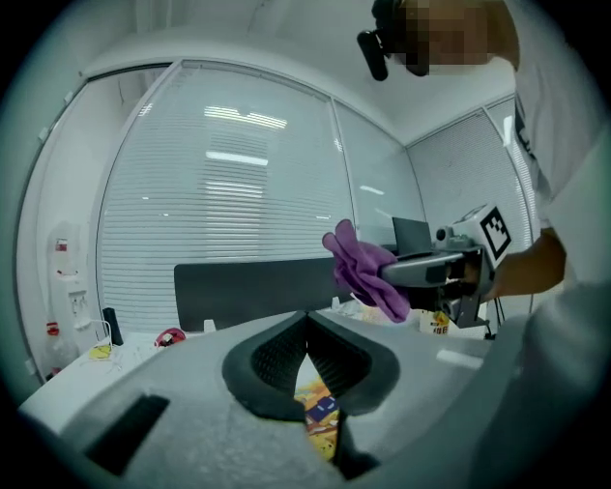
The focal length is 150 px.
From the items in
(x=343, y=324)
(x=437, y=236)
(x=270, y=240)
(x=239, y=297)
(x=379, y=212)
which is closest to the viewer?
(x=343, y=324)

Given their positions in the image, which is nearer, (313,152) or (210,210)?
(210,210)

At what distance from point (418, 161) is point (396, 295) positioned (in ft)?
7.176

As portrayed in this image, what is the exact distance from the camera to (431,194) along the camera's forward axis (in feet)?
4.463

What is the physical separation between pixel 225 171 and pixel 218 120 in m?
0.332

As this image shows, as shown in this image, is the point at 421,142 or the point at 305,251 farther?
the point at 421,142

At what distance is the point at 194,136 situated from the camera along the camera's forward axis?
48.6 cm

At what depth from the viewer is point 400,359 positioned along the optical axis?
0.133 feet

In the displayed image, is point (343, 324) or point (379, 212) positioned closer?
point (343, 324)

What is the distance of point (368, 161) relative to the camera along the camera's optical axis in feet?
3.432

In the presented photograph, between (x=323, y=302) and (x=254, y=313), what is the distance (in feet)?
1.042

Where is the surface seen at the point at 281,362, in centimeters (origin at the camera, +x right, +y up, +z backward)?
(-1.4, -6.8, -7.0)

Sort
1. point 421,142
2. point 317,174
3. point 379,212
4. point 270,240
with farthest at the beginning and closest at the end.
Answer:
point 421,142 > point 379,212 > point 317,174 > point 270,240

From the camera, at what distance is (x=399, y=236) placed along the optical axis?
869 mm

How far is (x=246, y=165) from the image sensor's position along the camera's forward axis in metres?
0.590

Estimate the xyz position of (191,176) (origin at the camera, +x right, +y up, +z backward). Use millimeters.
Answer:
(-471, 281, -480)

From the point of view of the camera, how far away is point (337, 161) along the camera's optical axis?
0.859 m

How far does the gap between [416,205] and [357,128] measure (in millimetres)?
1060

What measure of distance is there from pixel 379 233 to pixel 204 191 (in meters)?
1.059

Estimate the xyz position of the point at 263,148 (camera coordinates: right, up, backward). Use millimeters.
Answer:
(-212, 484, -637)

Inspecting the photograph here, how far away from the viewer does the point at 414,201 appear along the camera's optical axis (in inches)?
54.61

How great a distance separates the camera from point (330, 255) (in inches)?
29.01

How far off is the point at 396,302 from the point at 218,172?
719 millimetres
